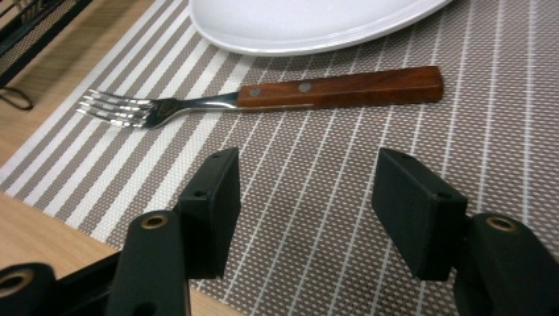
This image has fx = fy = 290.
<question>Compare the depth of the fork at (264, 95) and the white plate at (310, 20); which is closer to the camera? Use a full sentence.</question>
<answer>Of the two, the fork at (264, 95) and the white plate at (310, 20), the one nearest the camera is the fork.</answer>
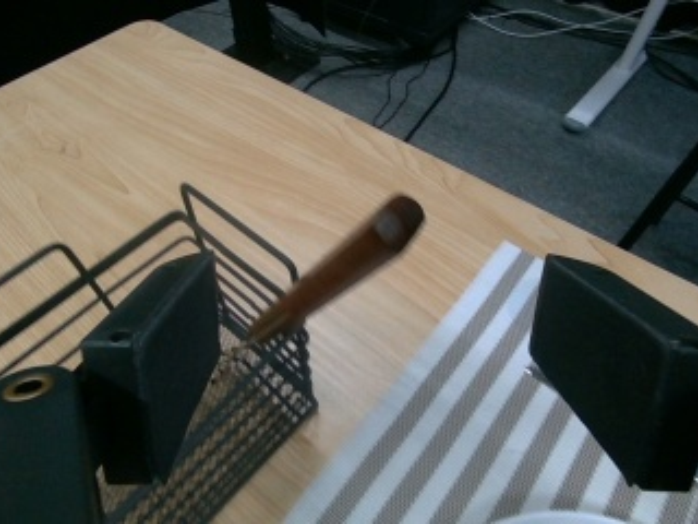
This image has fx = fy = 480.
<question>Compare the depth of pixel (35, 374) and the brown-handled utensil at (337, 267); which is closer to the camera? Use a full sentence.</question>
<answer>Of the two, pixel (35, 374) and the brown-handled utensil at (337, 267), the one nearest the camera is pixel (35, 374).</answer>
